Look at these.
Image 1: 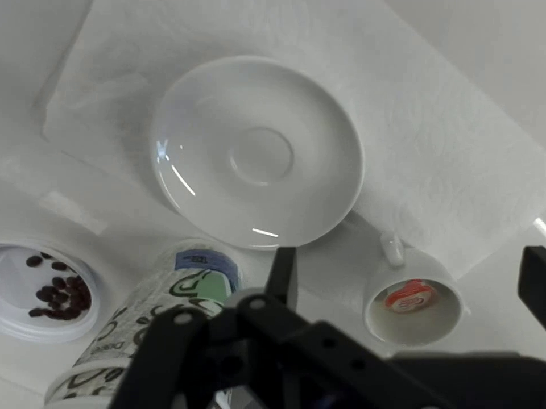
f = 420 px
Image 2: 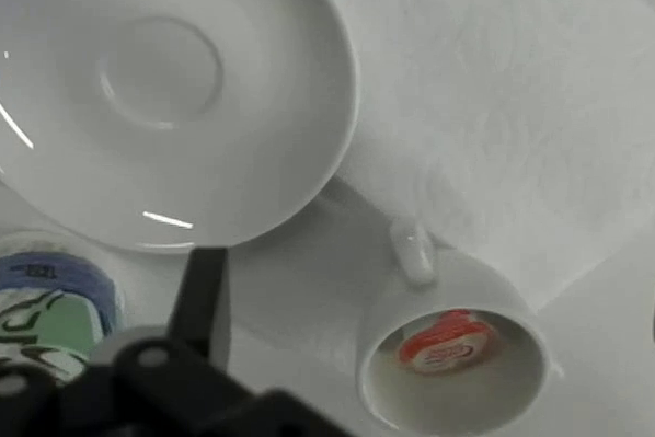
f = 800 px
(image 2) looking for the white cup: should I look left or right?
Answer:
Right.
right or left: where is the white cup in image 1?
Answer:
Right.
